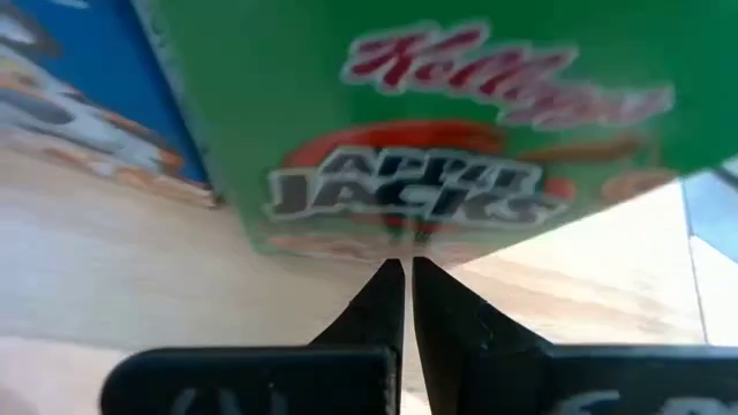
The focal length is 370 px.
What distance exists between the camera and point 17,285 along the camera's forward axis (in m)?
0.111

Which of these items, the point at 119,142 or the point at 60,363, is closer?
the point at 119,142

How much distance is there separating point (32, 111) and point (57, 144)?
0.071 ft

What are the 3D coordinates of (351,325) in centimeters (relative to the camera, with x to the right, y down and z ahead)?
(-0.4, 2.0, 6.5)

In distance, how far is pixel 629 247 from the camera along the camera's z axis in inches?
6.67

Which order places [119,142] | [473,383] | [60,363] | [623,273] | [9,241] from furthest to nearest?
1. [60,363]
2. [623,273]
3. [9,241]
4. [119,142]
5. [473,383]

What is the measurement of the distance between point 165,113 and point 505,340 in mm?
77

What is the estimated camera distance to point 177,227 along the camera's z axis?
0.127 metres

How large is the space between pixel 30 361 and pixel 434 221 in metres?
0.274

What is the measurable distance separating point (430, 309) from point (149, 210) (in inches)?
4.05

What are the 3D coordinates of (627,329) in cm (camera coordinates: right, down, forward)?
(10.6, 5.1, 15.5)

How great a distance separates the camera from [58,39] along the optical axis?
6.0 cm

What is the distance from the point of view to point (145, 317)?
116 mm

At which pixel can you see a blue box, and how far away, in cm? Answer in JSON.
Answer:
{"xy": [80, 80], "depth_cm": 7.0}

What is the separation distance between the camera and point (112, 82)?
0.225 ft

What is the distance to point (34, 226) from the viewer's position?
0.117 m

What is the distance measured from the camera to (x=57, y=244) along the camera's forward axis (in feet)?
0.384

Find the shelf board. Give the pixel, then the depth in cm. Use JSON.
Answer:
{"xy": [115, 265], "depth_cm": 11.9}

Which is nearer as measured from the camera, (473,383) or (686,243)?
(473,383)
